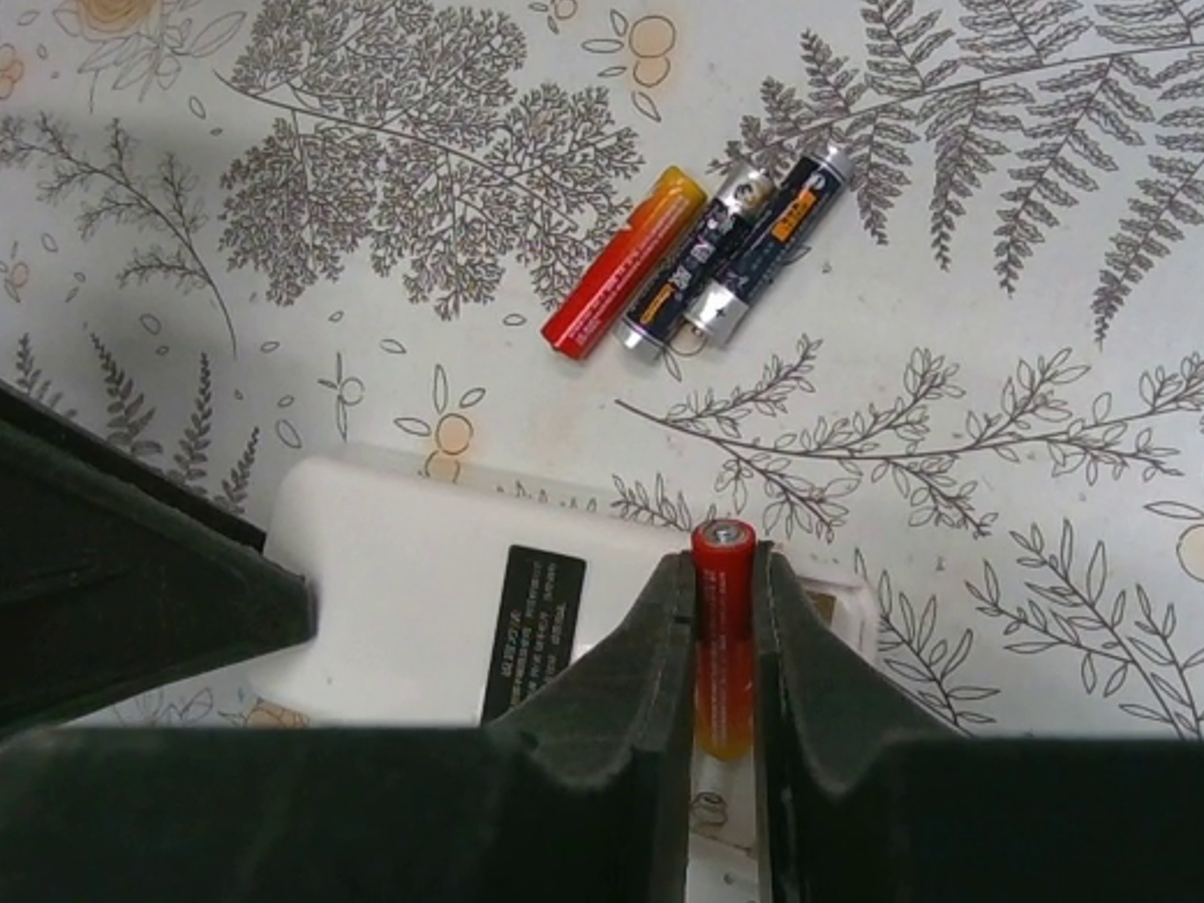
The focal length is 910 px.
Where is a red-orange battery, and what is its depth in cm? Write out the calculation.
Pixel: (620, 271)
Edge pixels: (557, 350), (689, 181)
Size in pixels = √((689 - 557)² + (350 - 181)²) = 214 px
Real size ≈ 4.2 cm
Depth = focal length · real size / size in pixels = 910 · 4.2 / 214 = 17.9 cm
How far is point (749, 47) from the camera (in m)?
0.18
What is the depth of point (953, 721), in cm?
15.7
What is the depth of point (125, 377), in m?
0.24
